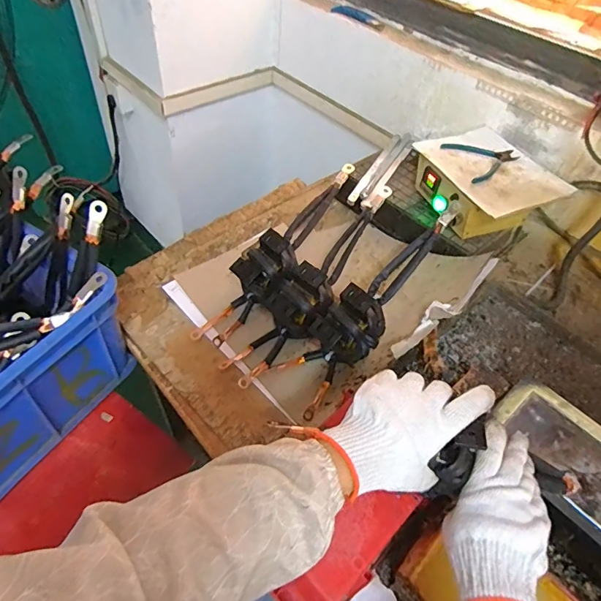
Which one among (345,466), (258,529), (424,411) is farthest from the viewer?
(424,411)

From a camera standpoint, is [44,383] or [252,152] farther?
[252,152]

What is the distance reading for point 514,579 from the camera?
1.175ft

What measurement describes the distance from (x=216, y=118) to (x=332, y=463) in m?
1.270

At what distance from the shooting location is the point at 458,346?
2.413 feet

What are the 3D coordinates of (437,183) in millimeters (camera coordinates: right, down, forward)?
(266, -227, 859)

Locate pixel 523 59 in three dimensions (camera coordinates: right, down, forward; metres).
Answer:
(0.453, -0.490, 0.899)

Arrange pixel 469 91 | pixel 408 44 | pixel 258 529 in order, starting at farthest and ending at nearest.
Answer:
pixel 408 44 → pixel 469 91 → pixel 258 529

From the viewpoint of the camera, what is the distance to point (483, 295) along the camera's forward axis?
0.804 meters

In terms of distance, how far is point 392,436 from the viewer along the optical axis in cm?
37.3

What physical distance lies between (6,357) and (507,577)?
24.15 inches

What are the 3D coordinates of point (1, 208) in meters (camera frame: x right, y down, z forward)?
(-0.458, -0.141, 0.677)

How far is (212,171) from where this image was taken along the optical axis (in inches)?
59.67

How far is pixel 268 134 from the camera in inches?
58.00

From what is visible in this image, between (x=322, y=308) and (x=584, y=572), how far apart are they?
46.0cm

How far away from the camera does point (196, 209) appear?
1600 mm

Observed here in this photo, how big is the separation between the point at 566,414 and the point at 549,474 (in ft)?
0.301

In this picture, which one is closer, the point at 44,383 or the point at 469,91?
the point at 44,383

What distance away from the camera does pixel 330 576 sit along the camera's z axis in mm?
412

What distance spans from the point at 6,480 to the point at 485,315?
78.2 cm

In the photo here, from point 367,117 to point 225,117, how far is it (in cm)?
47.8

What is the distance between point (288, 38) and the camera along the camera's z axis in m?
1.226

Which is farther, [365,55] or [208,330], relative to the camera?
[365,55]
